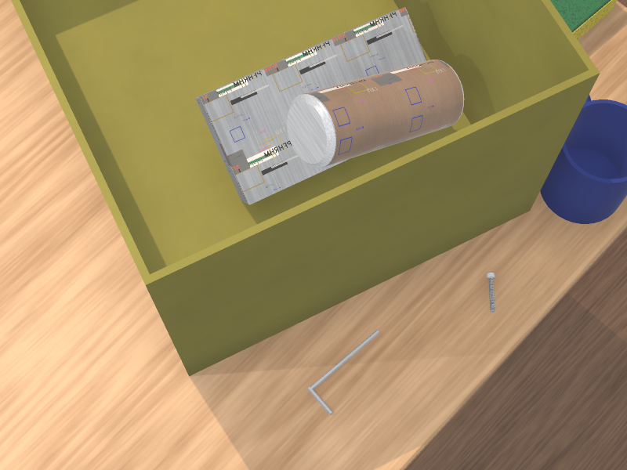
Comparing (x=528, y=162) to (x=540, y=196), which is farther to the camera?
(x=540, y=196)

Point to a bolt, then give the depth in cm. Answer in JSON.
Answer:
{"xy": [491, 294], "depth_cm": 81.0}

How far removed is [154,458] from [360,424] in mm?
153

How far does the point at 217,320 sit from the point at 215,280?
0.08 m

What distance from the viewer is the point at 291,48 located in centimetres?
89.0

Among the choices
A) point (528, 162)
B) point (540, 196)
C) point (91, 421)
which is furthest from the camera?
point (540, 196)

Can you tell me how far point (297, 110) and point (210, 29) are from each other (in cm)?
20.3

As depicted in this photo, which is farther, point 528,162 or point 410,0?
point 410,0

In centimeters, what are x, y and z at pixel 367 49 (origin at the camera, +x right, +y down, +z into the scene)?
(4.2, -14.4, 81.2)

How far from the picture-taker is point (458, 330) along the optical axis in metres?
0.80

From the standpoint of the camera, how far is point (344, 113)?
0.72 meters

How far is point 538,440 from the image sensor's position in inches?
65.91

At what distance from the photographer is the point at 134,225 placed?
832mm

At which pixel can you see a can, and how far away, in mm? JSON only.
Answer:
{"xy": [374, 112], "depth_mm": 733}

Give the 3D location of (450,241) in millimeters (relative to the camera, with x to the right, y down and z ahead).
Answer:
(106, 5, 808)

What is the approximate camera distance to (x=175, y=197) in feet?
2.76

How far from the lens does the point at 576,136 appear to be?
834mm

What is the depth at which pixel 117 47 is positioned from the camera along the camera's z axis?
890mm

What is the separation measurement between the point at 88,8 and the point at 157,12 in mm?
60
